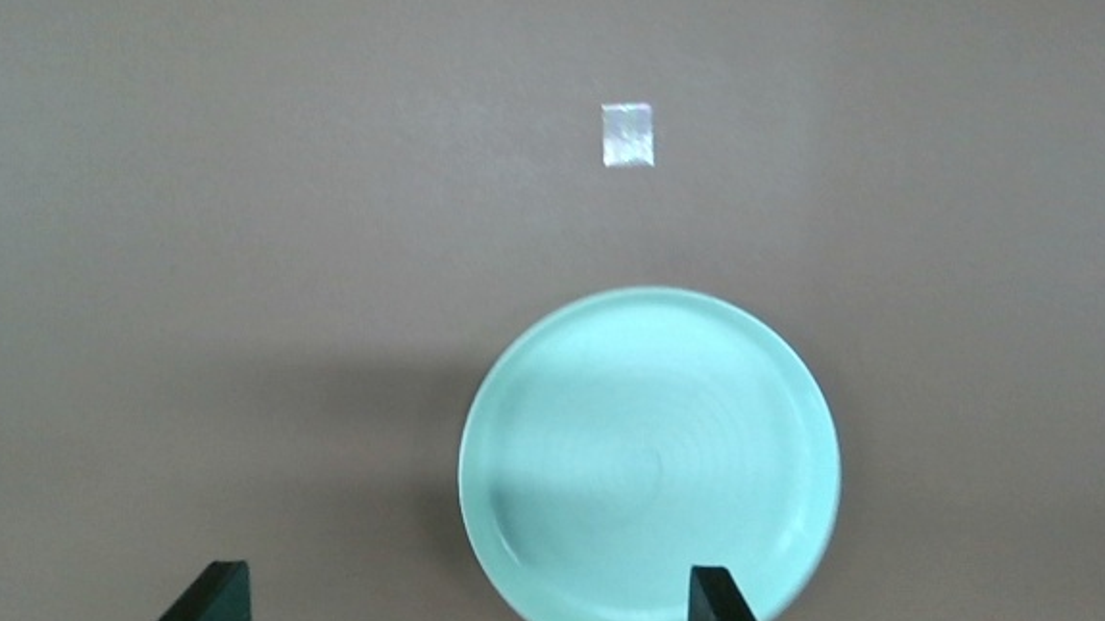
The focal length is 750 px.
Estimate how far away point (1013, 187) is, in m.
0.363
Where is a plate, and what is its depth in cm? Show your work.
Location: (648, 437)
Endpoints: (475, 549), (821, 395)
Apparent size = √((821 - 475)² + (549 - 395)²) = 379 px
Physical size ≈ 18.4 cm
Depth = focal length × physical size / apparent size = 750 × 18.4 / 379 = 36.4 cm
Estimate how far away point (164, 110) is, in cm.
36.5
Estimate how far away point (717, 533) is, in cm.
37.4
